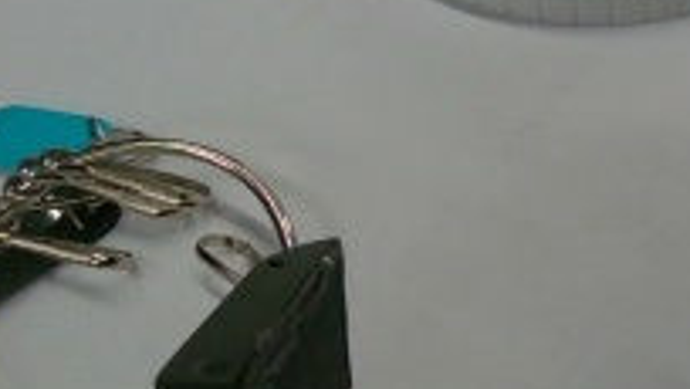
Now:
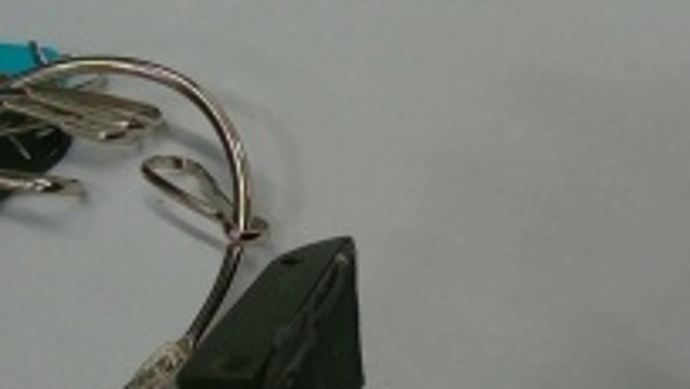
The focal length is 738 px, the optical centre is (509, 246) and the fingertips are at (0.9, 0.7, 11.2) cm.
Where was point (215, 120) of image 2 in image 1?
[265, 199]
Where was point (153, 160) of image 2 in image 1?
[206, 239]
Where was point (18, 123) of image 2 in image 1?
[74, 196]
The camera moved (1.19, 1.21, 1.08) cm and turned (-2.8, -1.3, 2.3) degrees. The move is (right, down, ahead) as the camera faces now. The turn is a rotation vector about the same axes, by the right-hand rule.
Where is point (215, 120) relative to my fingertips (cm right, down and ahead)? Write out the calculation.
In image 1: (265, 199)
Lens distortion: small
With the camera's turn undone = (265, 199) rotated by (2.8, 1.3, -2.3) degrees = (280, 173)
Shift in x = 280 - 215 = 65 px
Pixels from centre = 280 - 509 = -229 px
Depth = (focal length * move right - pixels from centre * move ahead) / shift = (738 * 1.19 - (-229) * 1.08) / 65 = (878.22 - (-247.32)) / 65 = 1125.54 / 65 = 17.3 cm
Right of the camera = (x - centre x) * depth / focal length = (215 - 509) * 17.3 / 738 = -6.9 cm
Down from the camera = (y - centre y) * depth / focal length = (120 - 246) * 17.3 / 738 = -3.0 cm
Offset = (right, down, depth) - fingertips = (-6.9, -3.0, 17.3) - (0.9, 0.7, 11.2) = (-7.8, -3.7, 6.1) cm
If I closed now, would that point be between the fingertips? no
